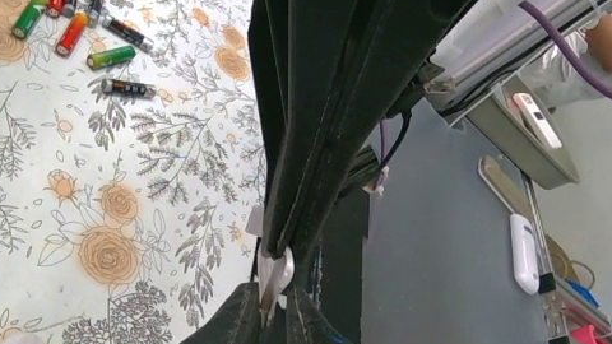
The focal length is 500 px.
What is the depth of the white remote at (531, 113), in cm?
98.5
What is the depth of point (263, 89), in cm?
15.8
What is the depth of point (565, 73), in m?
1.421
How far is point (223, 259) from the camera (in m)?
0.382
